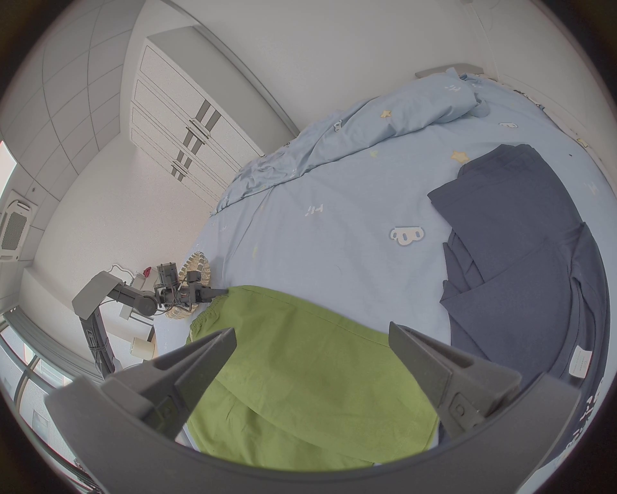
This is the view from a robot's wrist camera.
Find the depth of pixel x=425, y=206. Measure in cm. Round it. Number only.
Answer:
23
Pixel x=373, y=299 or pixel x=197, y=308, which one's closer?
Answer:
pixel x=373, y=299
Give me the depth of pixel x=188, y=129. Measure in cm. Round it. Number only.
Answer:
110
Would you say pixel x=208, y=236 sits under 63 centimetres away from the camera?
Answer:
No
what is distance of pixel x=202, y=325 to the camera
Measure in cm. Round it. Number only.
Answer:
35
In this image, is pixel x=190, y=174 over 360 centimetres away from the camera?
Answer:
No
